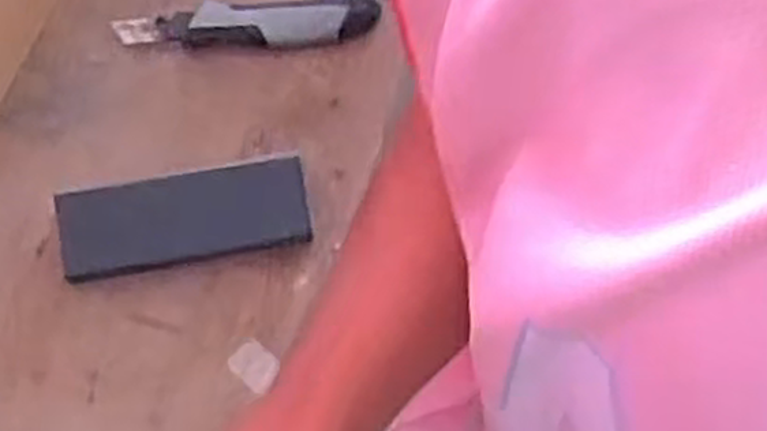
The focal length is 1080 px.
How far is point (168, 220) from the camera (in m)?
0.696
